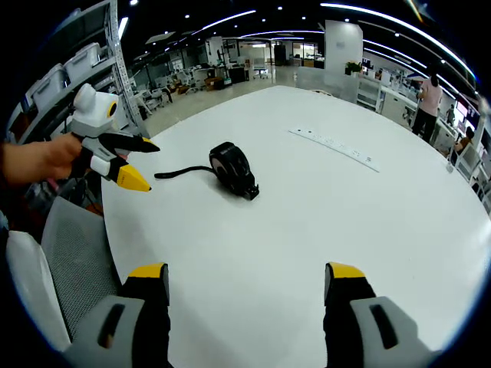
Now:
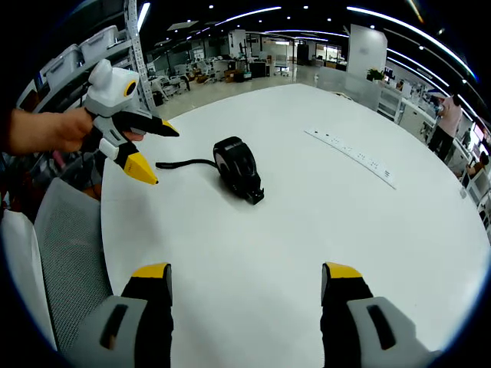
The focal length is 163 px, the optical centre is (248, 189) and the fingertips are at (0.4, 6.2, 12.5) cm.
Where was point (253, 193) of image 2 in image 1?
[249, 190]
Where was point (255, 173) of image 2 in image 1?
[248, 172]
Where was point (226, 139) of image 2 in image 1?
[220, 145]
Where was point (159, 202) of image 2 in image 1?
[162, 209]
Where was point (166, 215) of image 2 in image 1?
[170, 220]
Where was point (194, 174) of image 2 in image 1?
[193, 180]
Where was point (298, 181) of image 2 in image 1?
[288, 176]
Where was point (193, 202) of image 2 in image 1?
[196, 204]
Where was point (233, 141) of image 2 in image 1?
[227, 146]
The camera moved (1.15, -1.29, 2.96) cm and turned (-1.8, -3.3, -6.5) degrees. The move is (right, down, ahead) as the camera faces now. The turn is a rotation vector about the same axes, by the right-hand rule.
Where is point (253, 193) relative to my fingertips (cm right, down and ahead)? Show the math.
Same point in image 1: (249, 190)
Lens distortion: small
Without the rotation = (249, 190) rotated by (1.8, 3.3, 6.5) degrees = (259, 186)
Shift in y = 186 - 193 = -7 px, too small to triangulate
Depth by eye ≈ 26.2 cm
Right of the camera = (x - centre x) * depth / focal length = (253 - 248) * 26.2 / 163 = 0.8 cm
Down from the camera = (y - centre y) * depth / focal length = (193 - 189) * 26.2 / 163 = 0.6 cm
Offset = (right, down, depth) - fingertips = (0.8, 0.6, 26.2) - (0.4, 6.2, 12.5) = (0.4, -5.6, 13.7) cm
Between the fingers? no
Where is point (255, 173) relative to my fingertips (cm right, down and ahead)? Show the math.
Same point in image 1: (248, 172)
Lens distortion: small
Without the rotation = (248, 172) rotated by (1.8, 3.3, 6.5) degrees = (260, 167)
Shift in y = 167 - 173 = -6 px, too small to triangulate
Depth by eye ≈ 25.6 cm
Right of the camera = (x - centre x) * depth / focal length = (255 - 248) * 25.6 / 163 = 1.1 cm
Down from the camera = (y - centre y) * depth / focal length = (173 - 189) * 25.6 / 163 = -2.5 cm
Offset = (right, down, depth) - fingertips = (1.1, -2.5, 25.6) - (0.4, 6.2, 12.5) = (0.7, -8.7, 13.1) cm
Between the fingers? no
